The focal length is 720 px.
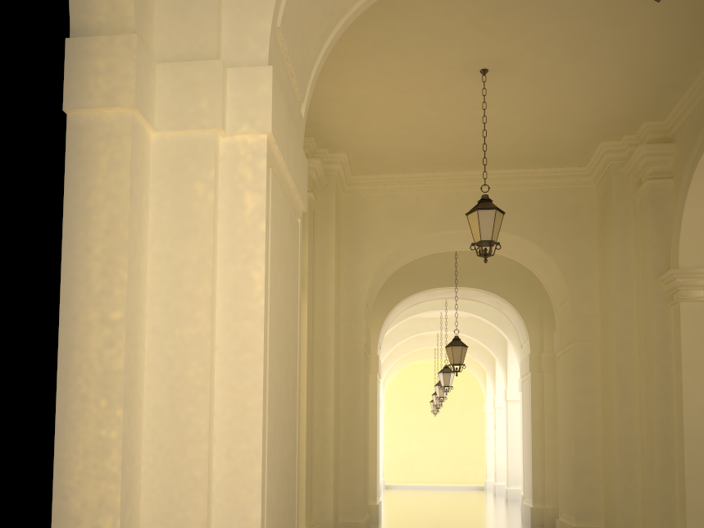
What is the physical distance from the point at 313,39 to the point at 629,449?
8279 millimetres

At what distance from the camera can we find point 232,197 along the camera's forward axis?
4.54 metres

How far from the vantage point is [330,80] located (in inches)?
403

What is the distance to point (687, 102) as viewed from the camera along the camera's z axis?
10.7 metres

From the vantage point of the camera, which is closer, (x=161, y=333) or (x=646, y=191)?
(x=161, y=333)

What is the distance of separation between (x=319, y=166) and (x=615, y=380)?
577 centimetres

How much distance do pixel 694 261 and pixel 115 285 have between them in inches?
350

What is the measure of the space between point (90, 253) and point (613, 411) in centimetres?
953

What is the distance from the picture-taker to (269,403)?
4.38 meters

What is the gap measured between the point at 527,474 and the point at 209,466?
1432cm

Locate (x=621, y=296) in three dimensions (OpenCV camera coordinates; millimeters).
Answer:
(4269, 527, 11628)

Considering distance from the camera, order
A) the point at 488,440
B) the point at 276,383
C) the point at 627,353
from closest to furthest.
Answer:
1. the point at 276,383
2. the point at 627,353
3. the point at 488,440

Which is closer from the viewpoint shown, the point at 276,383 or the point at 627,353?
the point at 276,383

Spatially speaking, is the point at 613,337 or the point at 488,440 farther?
the point at 488,440

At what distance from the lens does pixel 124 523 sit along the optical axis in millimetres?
3751

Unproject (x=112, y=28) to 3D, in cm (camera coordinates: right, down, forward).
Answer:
(-139, -134, 444)

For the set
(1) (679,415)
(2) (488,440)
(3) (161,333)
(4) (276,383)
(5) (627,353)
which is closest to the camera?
(3) (161,333)

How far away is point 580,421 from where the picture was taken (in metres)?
12.1

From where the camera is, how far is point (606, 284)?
12195 millimetres

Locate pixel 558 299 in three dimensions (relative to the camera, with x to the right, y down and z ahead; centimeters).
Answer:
(382, 67, 1354)

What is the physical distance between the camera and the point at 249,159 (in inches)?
181

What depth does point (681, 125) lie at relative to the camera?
11005mm

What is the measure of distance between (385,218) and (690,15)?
5823mm
